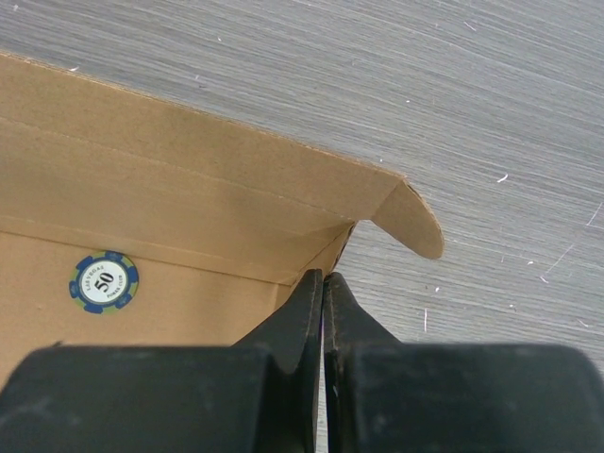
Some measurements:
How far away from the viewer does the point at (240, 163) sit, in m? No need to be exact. 0.13 metres.
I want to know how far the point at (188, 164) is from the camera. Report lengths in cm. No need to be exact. 13 centimetres.
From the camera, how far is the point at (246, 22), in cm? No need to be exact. 32 centimetres.
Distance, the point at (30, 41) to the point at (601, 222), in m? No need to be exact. 0.47 metres.
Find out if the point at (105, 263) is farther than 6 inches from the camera Yep.
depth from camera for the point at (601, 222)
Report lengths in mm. 337 millimetres.
